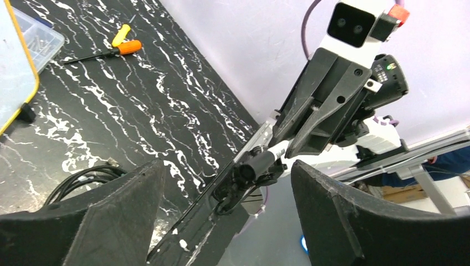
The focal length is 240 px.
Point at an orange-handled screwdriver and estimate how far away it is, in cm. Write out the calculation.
Location: (129, 47)
Opposite edges: (67, 64), (141, 44)
Apparent size = sqrt((141 - 67)^2 + (64 - 44)^2) = 77 px
Actual size: about 17.8 cm
Distance = focal length * actual size / apparent size = 240 * 17.8 / 77 = 55.5 cm
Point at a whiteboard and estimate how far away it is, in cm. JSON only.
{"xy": [18, 75], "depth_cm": 34.6}
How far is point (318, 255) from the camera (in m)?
0.105
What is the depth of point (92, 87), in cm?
49.2
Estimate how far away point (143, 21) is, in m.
0.681
